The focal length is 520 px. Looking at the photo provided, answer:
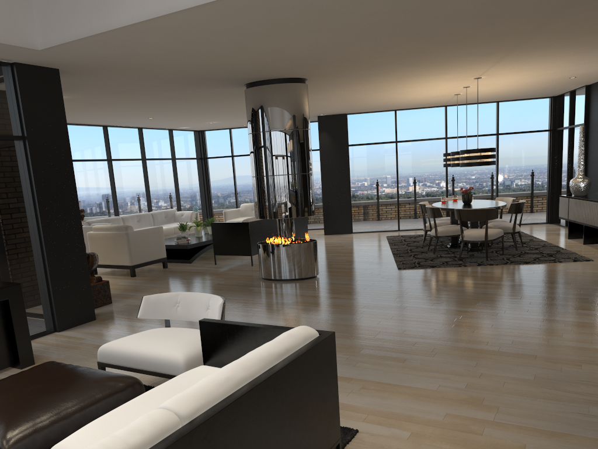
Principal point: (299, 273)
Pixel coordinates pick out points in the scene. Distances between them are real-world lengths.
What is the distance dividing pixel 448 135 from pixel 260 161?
609 cm

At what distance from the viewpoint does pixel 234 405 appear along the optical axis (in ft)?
5.87

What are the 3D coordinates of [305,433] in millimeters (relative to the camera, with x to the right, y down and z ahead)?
(29, 698, 2257)

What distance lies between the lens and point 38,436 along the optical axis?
238 cm

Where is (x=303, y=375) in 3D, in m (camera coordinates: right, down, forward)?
(0.02, 0.43, 2.22)

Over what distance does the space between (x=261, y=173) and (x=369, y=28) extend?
9.36ft

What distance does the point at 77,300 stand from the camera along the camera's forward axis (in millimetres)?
5711

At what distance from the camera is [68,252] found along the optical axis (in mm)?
5586

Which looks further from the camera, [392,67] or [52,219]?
[392,67]

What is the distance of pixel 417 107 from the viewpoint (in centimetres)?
1138

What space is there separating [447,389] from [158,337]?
2012 millimetres

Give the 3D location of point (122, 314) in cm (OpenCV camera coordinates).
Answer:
(-209, 48, 609)

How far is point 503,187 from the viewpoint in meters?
11.6

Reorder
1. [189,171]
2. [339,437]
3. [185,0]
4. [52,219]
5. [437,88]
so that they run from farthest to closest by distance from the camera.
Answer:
1. [189,171]
2. [437,88]
3. [52,219]
4. [185,0]
5. [339,437]

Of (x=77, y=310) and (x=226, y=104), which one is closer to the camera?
(x=77, y=310)

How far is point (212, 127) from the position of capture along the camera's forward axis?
42.2 ft

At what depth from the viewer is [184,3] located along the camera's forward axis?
3.77 meters

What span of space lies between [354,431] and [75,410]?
1.52 metres

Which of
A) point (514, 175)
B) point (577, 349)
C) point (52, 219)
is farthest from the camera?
point (514, 175)

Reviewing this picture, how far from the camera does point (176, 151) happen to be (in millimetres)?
12744

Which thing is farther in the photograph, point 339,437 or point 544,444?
point 544,444

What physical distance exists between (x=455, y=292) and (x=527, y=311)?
1.05 metres

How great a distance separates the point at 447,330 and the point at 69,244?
4.03 metres
